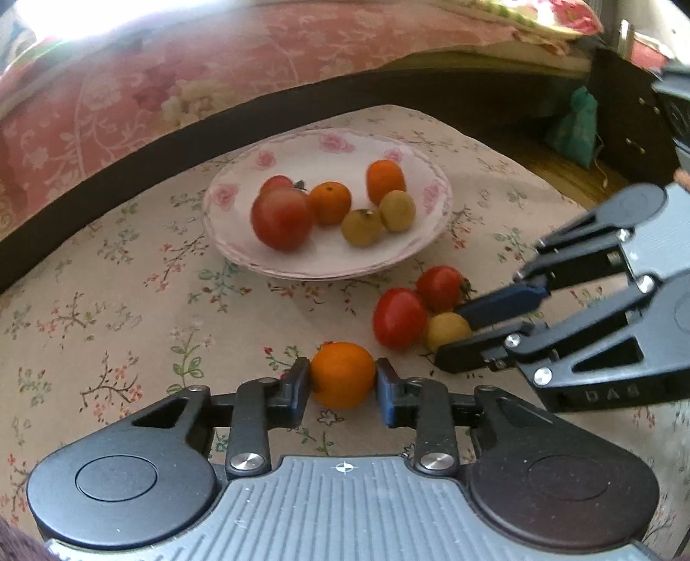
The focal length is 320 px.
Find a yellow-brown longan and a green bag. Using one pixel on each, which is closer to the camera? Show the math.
Yellow-brown longan: at (446, 330), depth: about 16.5 cm
Green bag: at (573, 125), depth: about 82.3 cm
Comparison: 16.5 < 82.3
Answer: yellow-brown longan
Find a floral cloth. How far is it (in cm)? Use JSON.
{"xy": [108, 302], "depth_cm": 19.7}
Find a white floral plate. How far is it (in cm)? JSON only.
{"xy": [435, 190], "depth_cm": 22.7}
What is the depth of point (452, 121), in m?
0.507
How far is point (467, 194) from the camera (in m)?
0.268
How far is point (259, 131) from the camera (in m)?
0.322
